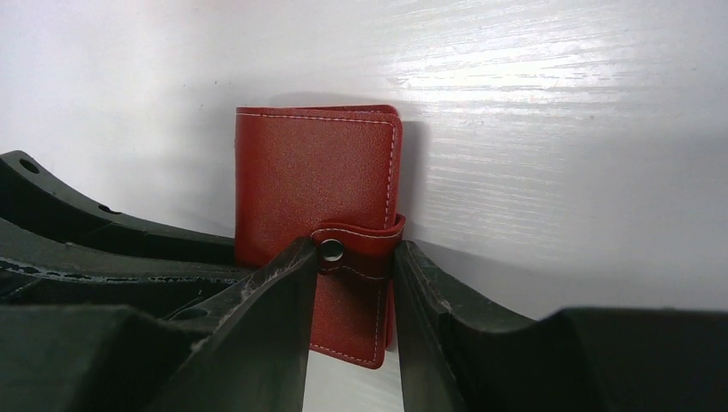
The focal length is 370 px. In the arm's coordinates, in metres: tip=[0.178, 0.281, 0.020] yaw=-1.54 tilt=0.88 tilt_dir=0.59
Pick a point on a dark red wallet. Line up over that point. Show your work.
Dark red wallet: pixel (317, 154)
Going straight down, the gripper lands at: (354, 249)
Gap right in the image: about -0.013 m
Gap up in the image: about 0.038 m
Image right, in the arm's axes = (cos(yaw), sin(yaw)) = (cos(-1.54), sin(-1.54)) = (0.031, -1.000)
Image up, in the arm's axes = (-sin(yaw), cos(yaw)) = (1.000, 0.031)
Move = gap right * image right + gap up * image up = -0.013 * (0.031, -1.000) + 0.038 * (1.000, 0.031) = (0.038, 0.014) m
Target = tip + move = (0.178, 0.281) + (0.038, 0.014) = (0.216, 0.295) m
Length of the move = sqrt(0.038^2 + 0.014^2) = 0.040 m
Already lined up (within 0.02 m)? 0.040 >= 0.02, so no
